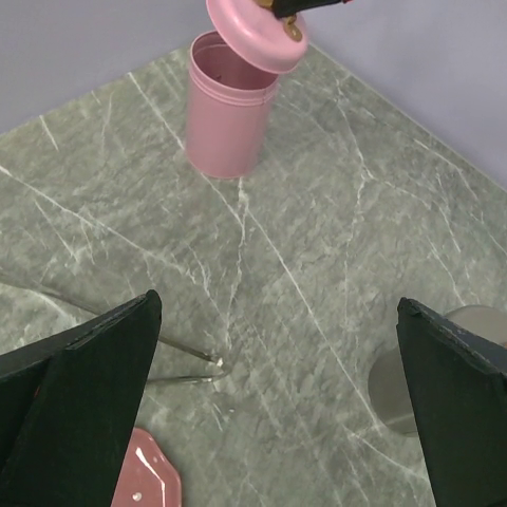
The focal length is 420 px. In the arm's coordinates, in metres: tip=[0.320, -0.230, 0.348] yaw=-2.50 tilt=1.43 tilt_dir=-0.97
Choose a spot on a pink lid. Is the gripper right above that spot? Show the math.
Pink lid: pixel (249, 29)
Going straight down, the gripper lands at: (208, 433)
Gap right in the picture ≈ -0.018 m, after correcting for the viewing angle (in raw pixels, the point is right of the landing spot)
Gap up in the picture ≈ 0.304 m
Picture right, in the arm's axes = (cos(yaw), sin(yaw)) = (cos(-2.50), sin(-2.50)) = (-0.801, -0.598)
Picture up, in the arm's axes = (-sin(yaw), cos(yaw)) = (0.598, -0.801)
Move = gap right × picture right + gap up × picture up = -0.018 × (-0.801, -0.598) + 0.304 × (0.598, -0.801) = (0.196, -0.233) m
Goal = tip + move = (0.320, -0.230) + (0.196, -0.233) = (0.516, -0.463) m
Distance to move = √(0.196² + (-0.233)²) = 0.304 m
Lined up (within 0.02 m)? 0.304 ≥ 0.02, so no
